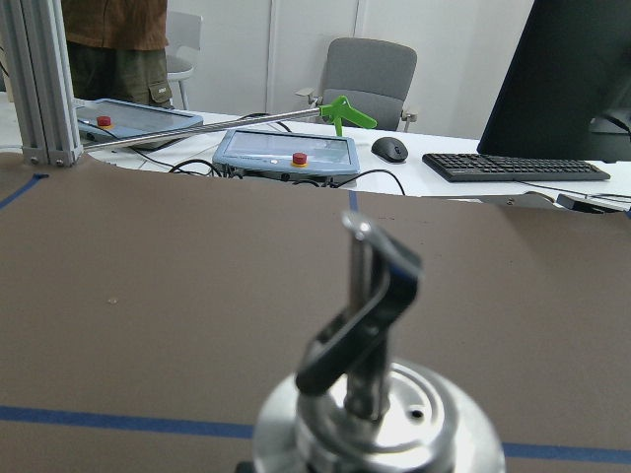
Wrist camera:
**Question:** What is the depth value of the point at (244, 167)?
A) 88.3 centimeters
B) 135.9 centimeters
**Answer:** A

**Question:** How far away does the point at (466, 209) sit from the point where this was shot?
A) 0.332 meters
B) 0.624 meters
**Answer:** B

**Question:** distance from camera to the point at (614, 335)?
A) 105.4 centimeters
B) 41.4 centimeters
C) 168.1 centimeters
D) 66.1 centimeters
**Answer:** B

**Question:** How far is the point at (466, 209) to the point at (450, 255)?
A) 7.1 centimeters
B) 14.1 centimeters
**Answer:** B

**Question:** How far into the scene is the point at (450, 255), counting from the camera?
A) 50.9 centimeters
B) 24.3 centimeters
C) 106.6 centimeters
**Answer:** A

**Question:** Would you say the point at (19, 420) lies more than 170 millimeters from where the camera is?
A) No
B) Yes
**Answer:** B

